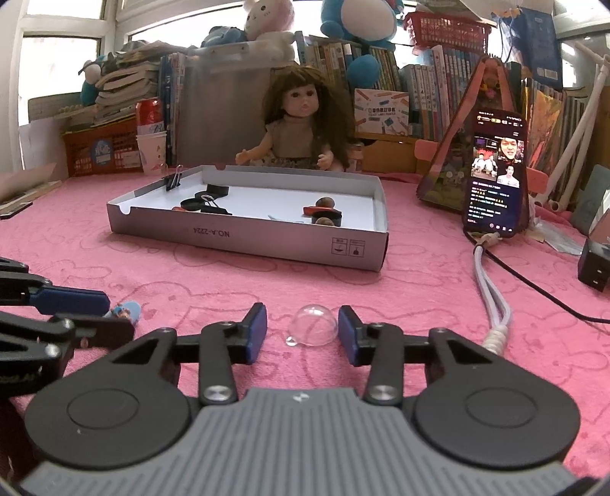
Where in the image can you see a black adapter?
(595, 263)

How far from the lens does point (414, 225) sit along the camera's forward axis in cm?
33.4

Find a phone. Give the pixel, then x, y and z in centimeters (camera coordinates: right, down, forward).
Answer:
(496, 176), at (24.9, -8.7, 29.6)

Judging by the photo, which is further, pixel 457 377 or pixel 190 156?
pixel 190 156

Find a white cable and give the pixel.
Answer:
[492, 298]

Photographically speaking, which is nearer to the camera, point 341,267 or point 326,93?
point 341,267

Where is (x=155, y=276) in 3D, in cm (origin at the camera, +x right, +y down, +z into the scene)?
(-12.1, 2.7, 21.3)

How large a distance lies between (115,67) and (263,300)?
0.87m

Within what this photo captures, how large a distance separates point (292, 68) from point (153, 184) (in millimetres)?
323

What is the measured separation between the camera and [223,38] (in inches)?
21.56

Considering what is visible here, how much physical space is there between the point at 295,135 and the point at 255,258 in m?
0.34

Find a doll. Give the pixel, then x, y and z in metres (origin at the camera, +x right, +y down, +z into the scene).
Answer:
(301, 126), at (-0.001, -0.219, 0.500)

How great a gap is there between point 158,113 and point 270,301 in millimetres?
567

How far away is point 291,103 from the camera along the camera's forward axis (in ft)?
1.56

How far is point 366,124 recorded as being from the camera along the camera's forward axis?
554 millimetres

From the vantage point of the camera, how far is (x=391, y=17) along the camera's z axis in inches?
20.18

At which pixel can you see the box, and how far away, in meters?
(248, 237), 0.242 meters

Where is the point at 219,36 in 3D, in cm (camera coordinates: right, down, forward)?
(-21.2, -52.8, 56.1)

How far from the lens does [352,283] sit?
8.50 inches

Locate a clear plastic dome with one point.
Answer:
(313, 326)

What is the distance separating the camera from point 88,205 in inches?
15.29

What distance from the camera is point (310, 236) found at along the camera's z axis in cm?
22.9

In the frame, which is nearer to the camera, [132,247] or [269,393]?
[269,393]
